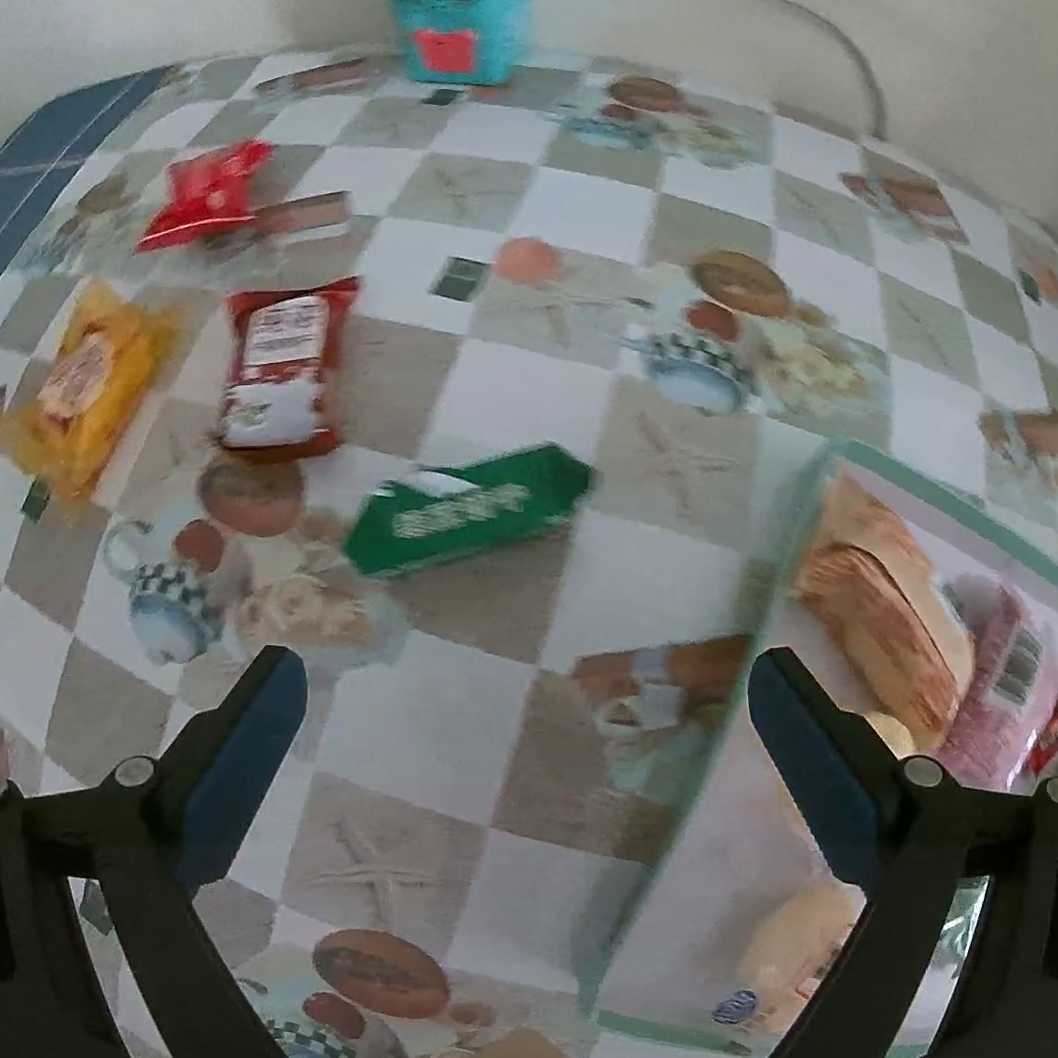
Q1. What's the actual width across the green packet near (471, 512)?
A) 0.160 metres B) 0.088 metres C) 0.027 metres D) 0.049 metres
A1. C)

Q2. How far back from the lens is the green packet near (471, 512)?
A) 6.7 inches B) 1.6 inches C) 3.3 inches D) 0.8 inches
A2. A)

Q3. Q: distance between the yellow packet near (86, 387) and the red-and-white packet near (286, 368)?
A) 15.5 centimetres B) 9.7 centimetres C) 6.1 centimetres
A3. B)

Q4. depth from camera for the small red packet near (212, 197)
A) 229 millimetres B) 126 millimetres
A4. A)

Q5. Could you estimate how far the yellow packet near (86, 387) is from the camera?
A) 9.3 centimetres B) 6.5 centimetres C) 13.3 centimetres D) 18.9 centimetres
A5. D)

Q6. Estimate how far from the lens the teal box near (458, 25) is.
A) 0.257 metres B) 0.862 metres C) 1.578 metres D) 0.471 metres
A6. A)

